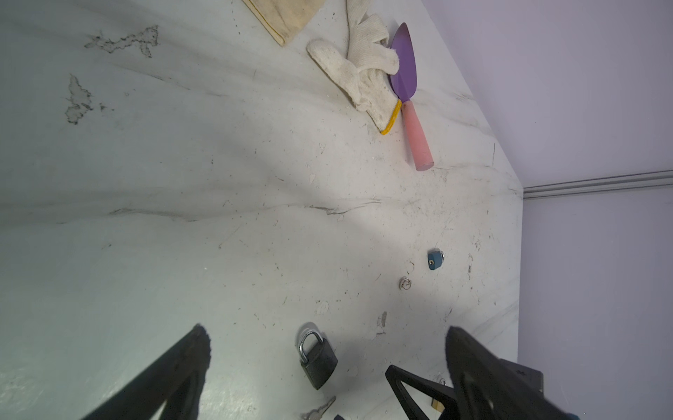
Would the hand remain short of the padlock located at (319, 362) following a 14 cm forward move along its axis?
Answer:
no
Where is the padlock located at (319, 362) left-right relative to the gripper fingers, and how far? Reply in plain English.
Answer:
My estimate is 0.9 cm to the left.
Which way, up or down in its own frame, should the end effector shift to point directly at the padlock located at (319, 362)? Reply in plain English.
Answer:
Go down.
